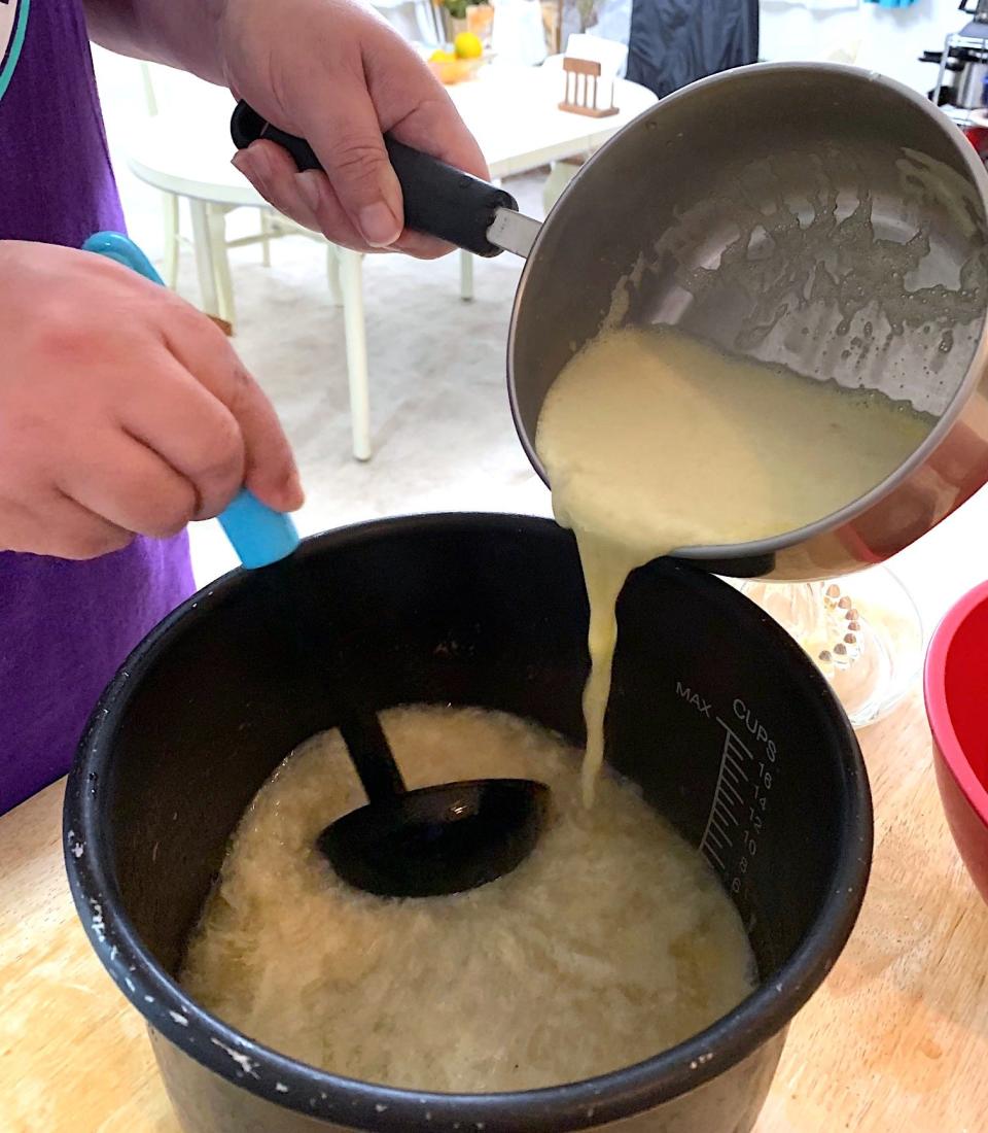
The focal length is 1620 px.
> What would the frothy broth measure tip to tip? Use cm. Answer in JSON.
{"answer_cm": 18.2}
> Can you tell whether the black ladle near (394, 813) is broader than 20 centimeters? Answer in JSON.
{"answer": false}
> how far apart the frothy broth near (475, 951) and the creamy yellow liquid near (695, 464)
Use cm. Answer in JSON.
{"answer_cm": 17.7}
